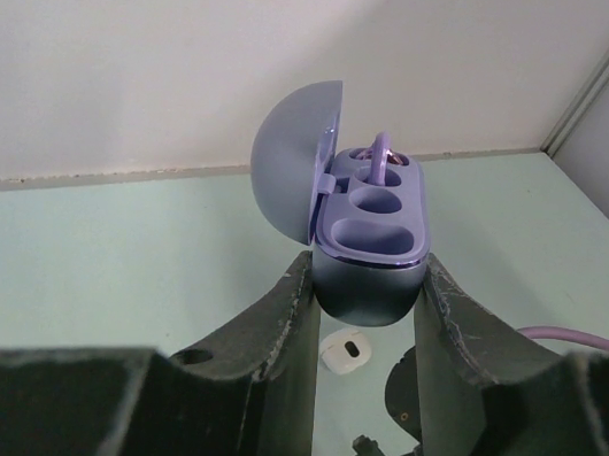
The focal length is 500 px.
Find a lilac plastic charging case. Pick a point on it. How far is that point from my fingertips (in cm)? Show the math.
Where the fingertips would meet: pixel (372, 264), depth ≈ 14.9 cm
Lilac plastic charging case: pixel (362, 221), depth ≈ 11.5 cm
Ahead = object depth − fingertip depth = 11.5 − 14.9 = -3.4 cm
Right of the fingertips ≈ -0.2 cm
Down from the fingertips ≈ -1.4 cm
Straight-line distance = √(ahead² + right² + down²) = √((-3.4)² + (-0.2)² + (-1.4)²) = 3.7 cm
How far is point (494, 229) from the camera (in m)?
0.800
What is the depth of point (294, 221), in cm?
11.5
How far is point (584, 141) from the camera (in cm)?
102.2
